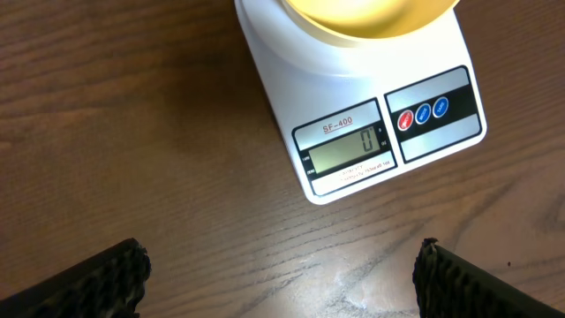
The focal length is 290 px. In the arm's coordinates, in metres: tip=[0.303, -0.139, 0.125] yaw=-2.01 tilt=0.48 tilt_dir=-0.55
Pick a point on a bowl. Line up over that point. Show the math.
Bowl: at (366, 20)
Where the gripper would land: (273, 205)
Error right in the picture ≈ 0.059 m
Error up in the picture ≈ 0.127 m
Picture right, in the arm's axes = (cos(yaw), sin(yaw)) = (cos(-2.01), sin(-2.01)) = (-0.425, -0.905)
Picture up, in the arm's axes = (-sin(yaw), cos(yaw)) = (0.905, -0.425)
Move = error right × picture right + error up × picture up = 0.059 × (-0.425, -0.905) + 0.127 × (0.905, -0.425) = (0.090, -0.107) m
Goal = tip + move = (0.303, -0.139) + (0.090, -0.107) = (0.393, -0.246) m
Length of the move = √(0.090² + (-0.107)²) = 0.140 m
Already lined up (within 0.02 m)? 0.140 ≥ 0.02, so no
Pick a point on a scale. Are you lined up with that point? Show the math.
Scale: at (353, 150)
Where the gripper would land: (273, 205)
Error right in the picture ≈ 0.058 m
Error up in the picture ≈ 0.043 m
Picture right, in the arm's axes = (cos(yaw), sin(yaw)) = (cos(-2.01), sin(-2.01)) = (-0.425, -0.905)
Picture up, in the arm's axes = (-sin(yaw), cos(yaw)) = (0.905, -0.425)
Move = error right × picture right + error up × picture up = 0.058 × (-0.425, -0.905) + 0.043 × (0.905, -0.425) = (0.014, -0.071) m
Goal = tip + move = (0.303, -0.139) + (0.014, -0.071) = (0.317, -0.210) m
Length of the move = √(0.014² + (-0.071)²) = 0.072 m
Lined up (within 0.02 m)? 0.072 ≥ 0.02, so no
